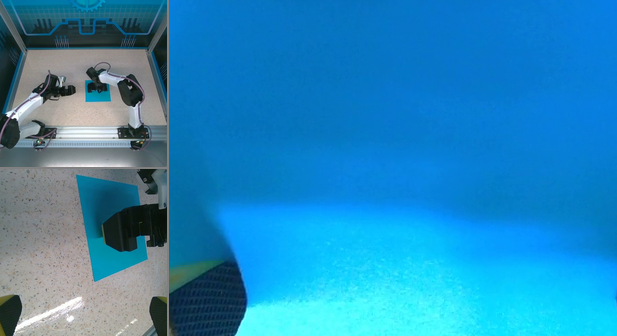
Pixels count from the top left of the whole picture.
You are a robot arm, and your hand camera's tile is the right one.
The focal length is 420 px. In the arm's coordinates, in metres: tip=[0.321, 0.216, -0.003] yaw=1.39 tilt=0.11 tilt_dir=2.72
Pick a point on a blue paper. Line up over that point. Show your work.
Blue paper: pixel (420, 74)
Going straight down, the gripper lands at: (427, 275)
Offset right in the picture ≈ -0.001 m
Offset up in the picture ≈ 0.049 m
Picture right, in the arm's axes = (cos(yaw), sin(yaw)) = (cos(1.39), sin(1.39)) = (0.180, 0.984)
Picture up, in the arm's axes = (-sin(yaw), cos(yaw)) = (-0.984, 0.180)
Move = offset right × picture right + offset up × picture up = -0.001 × (0.180, 0.984) + 0.049 × (-0.984, 0.180) = (-0.048, 0.008) m
Target = tip + move = (0.321, 0.216) + (-0.048, 0.008) = (0.273, 0.224) m
Distance to move = √((-0.048)² + 0.008²) = 0.049 m
Lined up already (within 0.02 m)? 0.049 ≥ 0.02, so no
